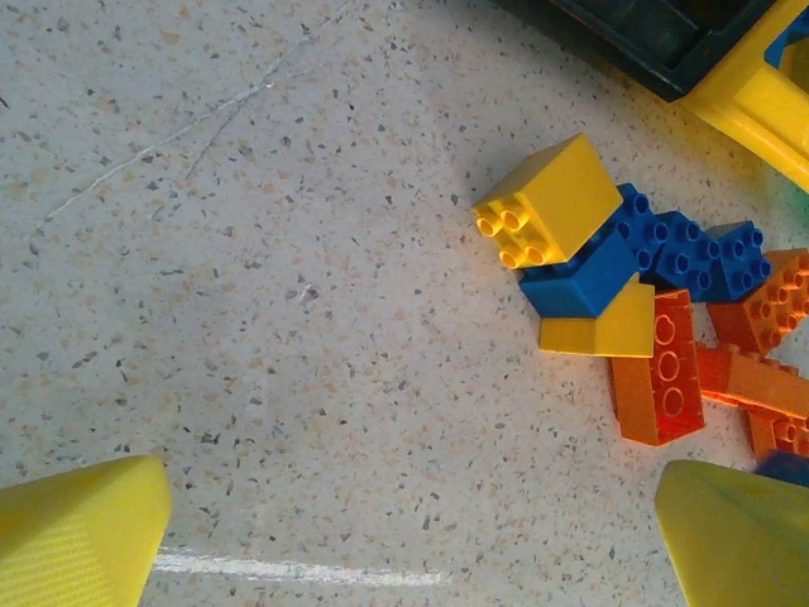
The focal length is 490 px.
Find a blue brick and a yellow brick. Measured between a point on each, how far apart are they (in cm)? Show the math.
Blue brick: at (577, 290), depth ≈ 17.9 cm
Yellow brick: at (551, 202), depth ≈ 17.3 cm
Gap in the image plane ≈ 3.3 cm
Depth gap = 17.9 − 17.3 = 0.6 cm
Straight-line distance = √(gap in the image plane² + depth gap²) = √(3.3² + 0.6²) = 3.4 cm
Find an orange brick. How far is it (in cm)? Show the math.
Location: (659, 401)
Edges: (611, 374), (696, 364)
Apparent size = √((696 − 611)² + (374 − 364)²) = 86 px
Actual size ≈ 3.7 cm
Depth = focal length × actual size ÷ apparent size = 490 × 3.7 ÷ 86 = 21.1 cm
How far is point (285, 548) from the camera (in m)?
0.16
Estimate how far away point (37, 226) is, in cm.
13.7
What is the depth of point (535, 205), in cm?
17.0
